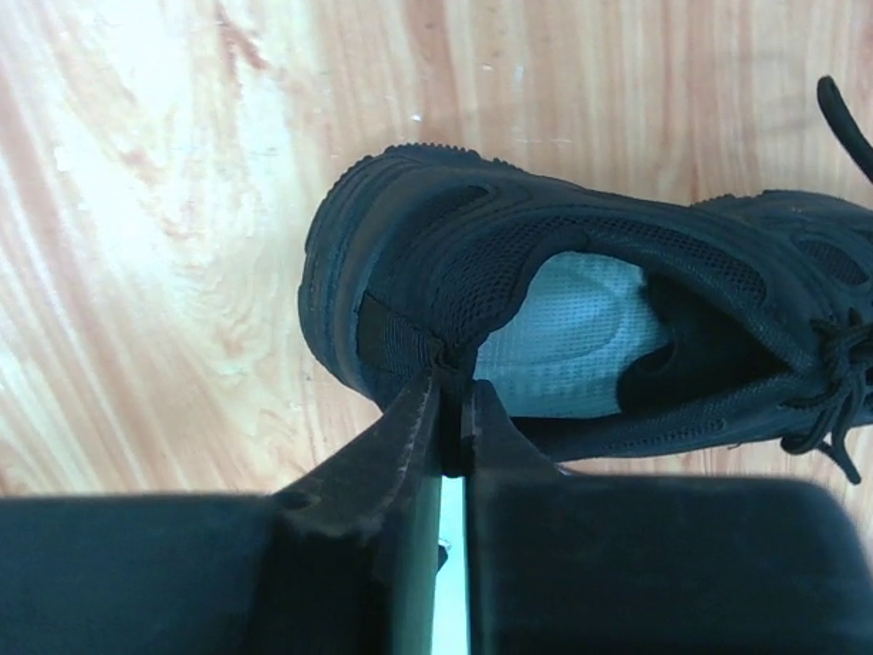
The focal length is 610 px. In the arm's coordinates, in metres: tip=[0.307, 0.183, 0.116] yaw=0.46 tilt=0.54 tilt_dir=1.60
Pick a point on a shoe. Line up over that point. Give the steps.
Shoe: at (780, 316)
Where the gripper would land: (403, 265)
Error right in the picture: about 0.090 m
Error up in the picture: about 0.010 m (as if seen from straight overhead; perspective puts the point's pixel below the landing spot)
Picture right, in the arm's axes = (cos(yaw), sin(yaw)) = (cos(0.46), sin(0.46)) = (0.896, 0.444)
Picture up, in the arm's axes = (-sin(yaw), cos(yaw)) = (-0.444, 0.896)
Move = error right * picture right + error up * picture up = 0.090 * (0.896, 0.444) + 0.010 * (-0.444, 0.896) = (0.076, 0.049) m
Goal = tip + move = (0.307, 0.183) + (0.076, 0.049) = (0.383, 0.232) m
Distance to move = sqrt(0.076^2 + 0.049^2) = 0.090 m
Lined up before the move (within 0.02 m)? 0.090 >= 0.02, so no
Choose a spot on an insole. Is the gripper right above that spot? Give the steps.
Insole: at (584, 330)
Where the gripper would land: (403, 265)
Error right in the picture: about 0.055 m
Error up in the picture: about -0.012 m
Picture right, in the arm's axes = (cos(yaw), sin(yaw)) = (cos(0.46), sin(0.46)) = (0.896, 0.444)
Picture up, in the arm's axes = (-sin(yaw), cos(yaw)) = (-0.444, 0.896)
Move = error right * picture right + error up * picture up = 0.055 * (0.896, 0.444) + (-0.012) * (-0.444, 0.896) = (0.055, 0.014) m
Goal = tip + move = (0.307, 0.183) + (0.055, 0.014) = (0.362, 0.197) m
Distance to move = sqrt(0.055^2 + 0.014^2) = 0.057 m
Lined up (within 0.02 m)? 0.057 >= 0.02, so no
